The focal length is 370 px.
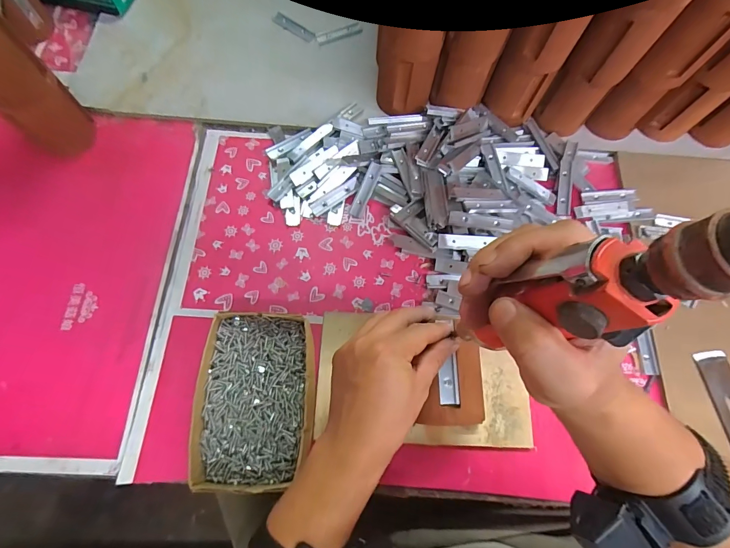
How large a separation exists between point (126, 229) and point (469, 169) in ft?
1.55

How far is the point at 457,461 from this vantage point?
1.336 feet

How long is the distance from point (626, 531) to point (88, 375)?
51.7cm

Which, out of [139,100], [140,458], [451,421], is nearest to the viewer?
[451,421]

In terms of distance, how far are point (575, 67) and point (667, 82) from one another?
11.2 cm

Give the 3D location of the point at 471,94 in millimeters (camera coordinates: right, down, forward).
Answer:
(149, -250, 510)

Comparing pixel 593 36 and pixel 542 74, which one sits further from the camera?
pixel 542 74

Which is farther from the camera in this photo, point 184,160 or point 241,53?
point 241,53

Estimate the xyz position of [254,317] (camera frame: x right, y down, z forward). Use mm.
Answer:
(-126, 50, 417)

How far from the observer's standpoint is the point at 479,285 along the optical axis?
0.21m

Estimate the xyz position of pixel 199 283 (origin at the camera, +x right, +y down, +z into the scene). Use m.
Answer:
(-0.208, 0.013, 0.462)

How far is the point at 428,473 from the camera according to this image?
403 millimetres

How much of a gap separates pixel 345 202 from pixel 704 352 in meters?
0.49

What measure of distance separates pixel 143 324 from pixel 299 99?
15.61 inches

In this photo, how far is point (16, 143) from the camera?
50.7 centimetres

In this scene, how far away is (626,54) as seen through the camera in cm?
41.5

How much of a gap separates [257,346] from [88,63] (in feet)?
1.70

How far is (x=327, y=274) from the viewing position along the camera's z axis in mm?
478

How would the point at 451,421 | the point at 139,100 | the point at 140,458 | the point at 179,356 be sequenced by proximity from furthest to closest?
the point at 139,100, the point at 179,356, the point at 140,458, the point at 451,421

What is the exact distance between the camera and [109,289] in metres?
0.46

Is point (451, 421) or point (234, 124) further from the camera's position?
point (234, 124)

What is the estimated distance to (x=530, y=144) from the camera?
52.8 centimetres

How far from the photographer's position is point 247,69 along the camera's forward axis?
0.57 meters
